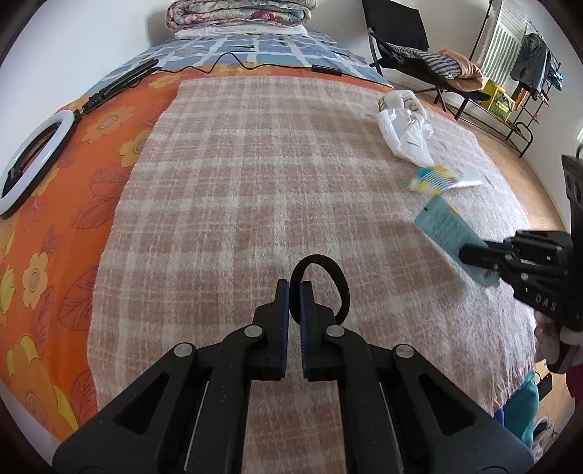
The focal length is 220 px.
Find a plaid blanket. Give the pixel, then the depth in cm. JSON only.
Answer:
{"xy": [226, 175], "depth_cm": 18.5}

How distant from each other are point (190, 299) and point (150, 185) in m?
0.11

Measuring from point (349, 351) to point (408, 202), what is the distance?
0.593ft

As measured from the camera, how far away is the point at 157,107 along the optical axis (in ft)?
0.84

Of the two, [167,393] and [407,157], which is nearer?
[167,393]

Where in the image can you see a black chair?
[401,40]

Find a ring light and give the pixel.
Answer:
[33,160]

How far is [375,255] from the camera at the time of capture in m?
0.17

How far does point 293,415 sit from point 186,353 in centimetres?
8.7

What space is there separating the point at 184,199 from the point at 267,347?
0.459 feet

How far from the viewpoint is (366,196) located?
19.6cm

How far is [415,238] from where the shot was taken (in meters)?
0.18

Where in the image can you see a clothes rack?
(536, 66)

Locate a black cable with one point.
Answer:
[237,58]

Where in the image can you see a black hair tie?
(328,270)

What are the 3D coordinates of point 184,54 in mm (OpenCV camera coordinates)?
(-356, -585, 507)

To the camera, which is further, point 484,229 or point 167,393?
point 484,229

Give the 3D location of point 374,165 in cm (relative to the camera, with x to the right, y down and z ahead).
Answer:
(8.8, -7.0, 22.3)

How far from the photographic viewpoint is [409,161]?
0.24m

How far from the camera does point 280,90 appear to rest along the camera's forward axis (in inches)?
11.31

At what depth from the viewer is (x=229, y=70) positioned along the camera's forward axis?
0.35m

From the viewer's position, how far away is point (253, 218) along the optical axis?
0.17 m
